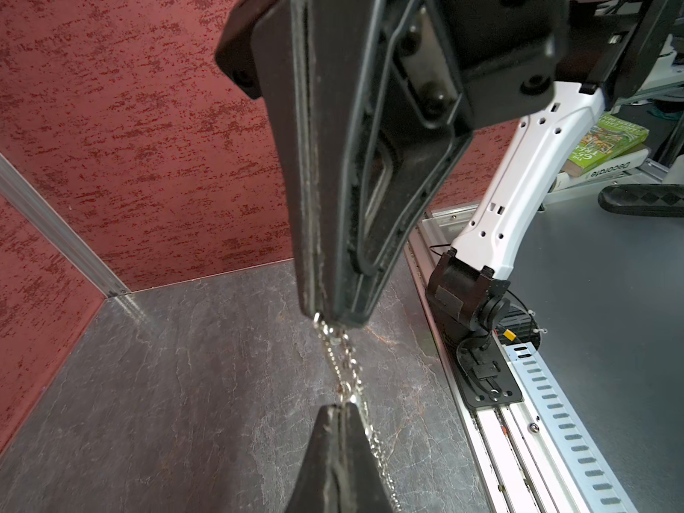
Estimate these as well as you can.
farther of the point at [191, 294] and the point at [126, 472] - the point at [191, 294]
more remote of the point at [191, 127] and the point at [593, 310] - the point at [191, 127]
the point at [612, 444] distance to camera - 32.9 cm
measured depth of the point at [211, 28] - 44.1 cm
